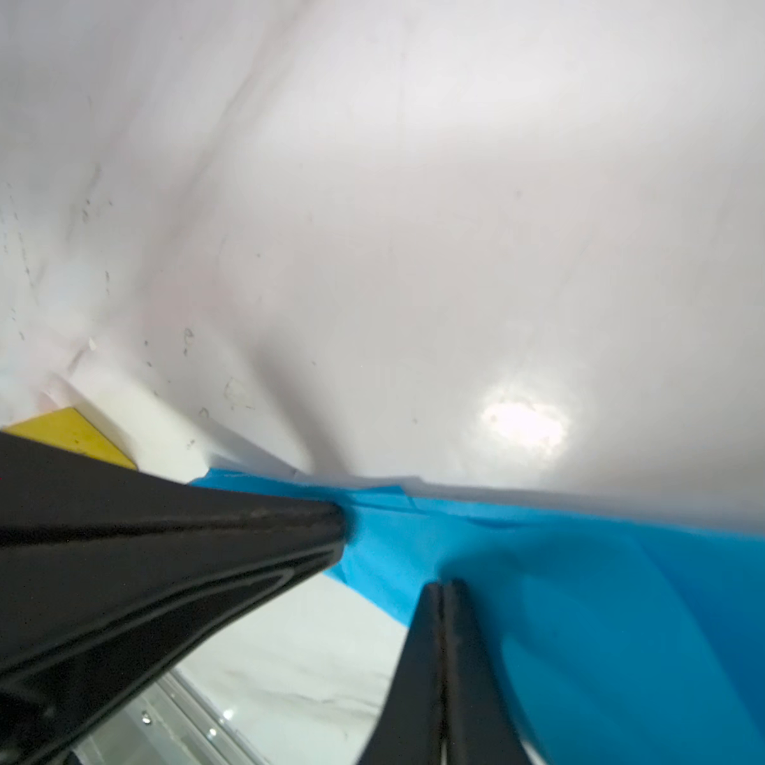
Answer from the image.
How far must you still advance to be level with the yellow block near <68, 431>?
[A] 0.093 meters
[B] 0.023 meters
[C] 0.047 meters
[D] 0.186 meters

A

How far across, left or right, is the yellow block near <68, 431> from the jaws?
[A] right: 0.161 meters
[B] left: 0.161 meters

B

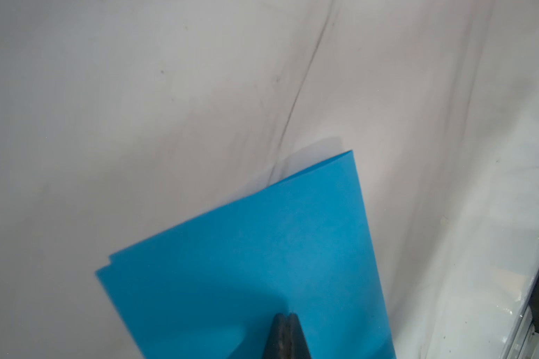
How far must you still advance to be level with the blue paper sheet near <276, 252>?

0.013 meters

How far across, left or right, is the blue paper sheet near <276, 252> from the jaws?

left: 0.003 meters

